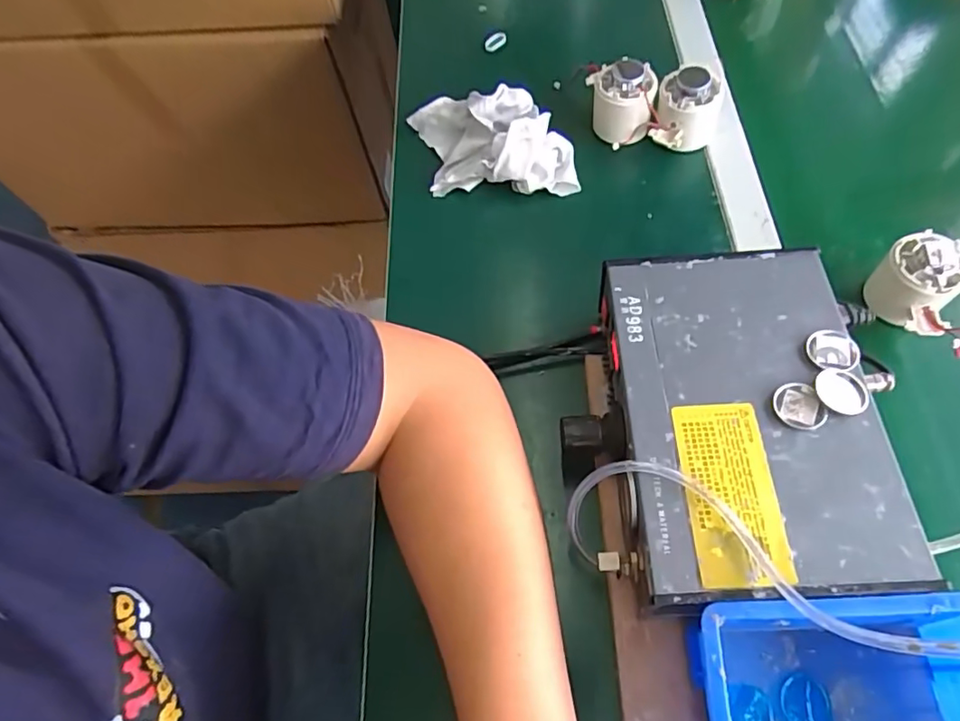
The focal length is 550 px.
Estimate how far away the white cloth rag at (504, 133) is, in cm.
52.8
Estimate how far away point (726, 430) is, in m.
0.328
